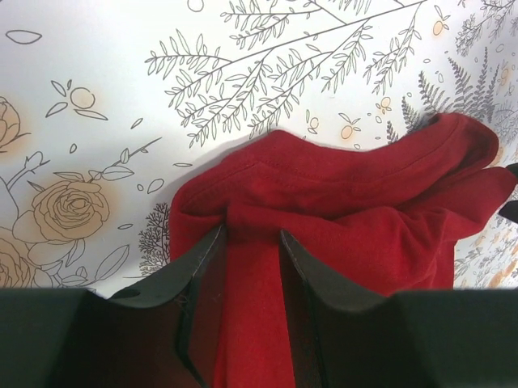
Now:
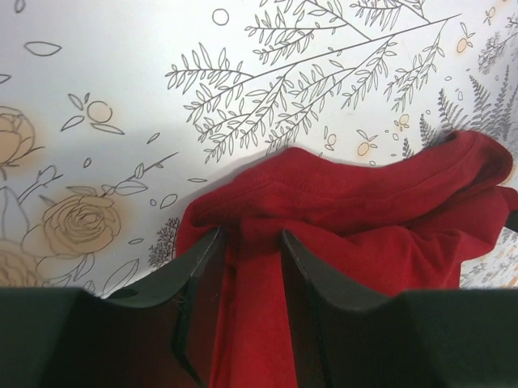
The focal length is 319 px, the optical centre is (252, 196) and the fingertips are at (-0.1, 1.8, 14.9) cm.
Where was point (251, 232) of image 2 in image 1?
[239, 215]
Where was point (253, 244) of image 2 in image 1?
[242, 228]
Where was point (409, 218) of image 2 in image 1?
[398, 201]
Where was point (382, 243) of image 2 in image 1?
[371, 224]
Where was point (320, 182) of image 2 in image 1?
[306, 165]
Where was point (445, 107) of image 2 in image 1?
[426, 89]
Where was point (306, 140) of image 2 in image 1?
[288, 123]
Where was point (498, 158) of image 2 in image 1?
[484, 140]
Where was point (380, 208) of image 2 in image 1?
[368, 191]
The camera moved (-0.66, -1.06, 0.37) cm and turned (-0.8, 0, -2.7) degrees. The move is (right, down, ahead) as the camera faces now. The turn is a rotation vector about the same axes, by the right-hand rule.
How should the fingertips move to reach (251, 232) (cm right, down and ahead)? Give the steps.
In image 1: (239, 215)
Lens distortion: small
Without the rotation = (239, 215) rotated by (0.8, 0, 2.7) degrees = (238, 210)
Shift in y = 210 - 232 = -22 px
Pixels from centre = 210 - 196 = 14 px
Depth = (focal length × move down - pixels from centre × move ahead) / shift = (319 × (-1.06) - 14 × 0.37) / (-22) = (-338.14 - 5.18) / (-22) = -343.32 / (-22) = 15.6 cm
Right of the camera = (x - centre x) × depth / focal length = (251 - 252) × 15.6 / 319 = 0.0 cm
Down from the camera = (y - centre y) × depth / focal length = (232 - 196) × 15.6 / 319 = 1.8 cm
From the fingertips = (right, down, depth) - fingertips = (0.0, 1.8, 15.6) - (-0.1, 1.8, 14.9) = (0.1, 0.0, 0.7) cm
Between the fingers? yes
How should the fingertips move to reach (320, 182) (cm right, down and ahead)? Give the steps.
In image 1: (306, 165)
Lens distortion: small
Without the rotation = (306, 165) rotated by (0.8, 0, 2.7) degrees = (308, 163)
Shift in y = 163 - 182 = -19 px
Pixels from centre = 163 - 196 = -33 px
Depth = (focal length × move down - pixels from centre × move ahead) / shift = (319 × (-1.06) - (-33) × 0.37) / (-19) = (-338.14 - (-12.21)) / (-19) = -325.93 / (-19) = 17.2 cm
Right of the camera = (x - centre x) × depth / focal length = (320 - 252) × 17.2 / 319 = 3.7 cm
Down from the camera = (y - centre y) × depth / focal length = (182 - 196) × 17.2 / 319 = -0.8 cm
From the fingertips = (right, down, depth) - fingertips = (3.7, -0.8, 17.2) - (-0.1, 1.8, 14.9) = (3.8, -2.6, 2.3) cm
Between the fingers? no
